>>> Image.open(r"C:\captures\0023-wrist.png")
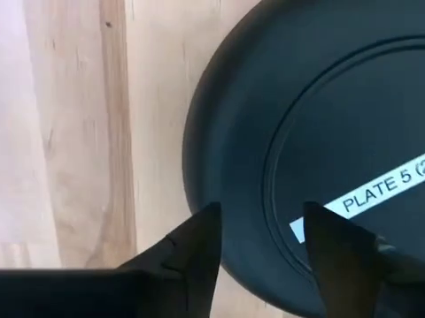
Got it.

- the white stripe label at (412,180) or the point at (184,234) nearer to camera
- The point at (184,234) sits closer.
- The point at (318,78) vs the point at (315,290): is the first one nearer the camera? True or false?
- true
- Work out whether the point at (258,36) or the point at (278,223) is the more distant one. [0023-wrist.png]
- I think the point at (278,223).
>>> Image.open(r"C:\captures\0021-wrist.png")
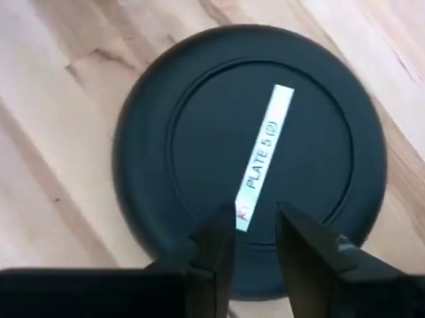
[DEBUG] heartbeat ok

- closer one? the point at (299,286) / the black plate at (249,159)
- The point at (299,286).
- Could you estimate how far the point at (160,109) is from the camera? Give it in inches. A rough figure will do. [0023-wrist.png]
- It's roughly 6 in from the lens.
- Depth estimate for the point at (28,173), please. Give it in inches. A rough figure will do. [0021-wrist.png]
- Its depth is about 8 in.
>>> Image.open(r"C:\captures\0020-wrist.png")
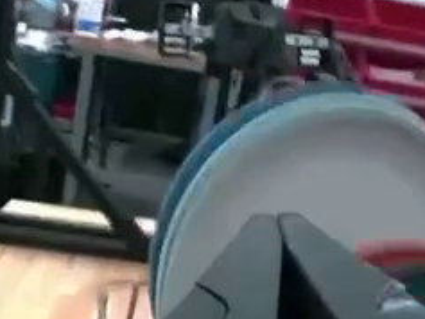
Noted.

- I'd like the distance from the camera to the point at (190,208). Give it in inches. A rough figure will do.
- About 15 in.
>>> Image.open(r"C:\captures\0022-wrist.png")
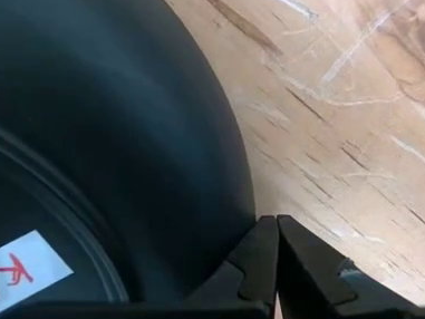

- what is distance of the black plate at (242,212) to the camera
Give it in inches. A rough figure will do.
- Close to 4 in.
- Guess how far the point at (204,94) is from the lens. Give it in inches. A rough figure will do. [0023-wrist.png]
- Estimated at 5 in.
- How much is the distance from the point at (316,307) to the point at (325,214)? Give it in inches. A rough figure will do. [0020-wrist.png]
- That's roughly 14 in.
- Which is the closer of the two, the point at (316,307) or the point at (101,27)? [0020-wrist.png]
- The point at (316,307) is closest.
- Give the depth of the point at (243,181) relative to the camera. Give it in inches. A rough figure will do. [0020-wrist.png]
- About 15 in from the camera.
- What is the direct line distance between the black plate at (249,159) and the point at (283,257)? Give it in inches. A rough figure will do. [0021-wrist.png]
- Estimated: 4 in.
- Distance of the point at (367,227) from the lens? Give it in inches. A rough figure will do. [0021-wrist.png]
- Looks like 7 in.
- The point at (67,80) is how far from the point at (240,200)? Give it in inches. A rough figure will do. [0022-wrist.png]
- Just about 2 in.
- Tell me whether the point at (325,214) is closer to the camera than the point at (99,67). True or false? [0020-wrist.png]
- true
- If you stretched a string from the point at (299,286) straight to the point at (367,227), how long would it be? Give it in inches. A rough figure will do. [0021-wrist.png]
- Around 5 in, point to point.
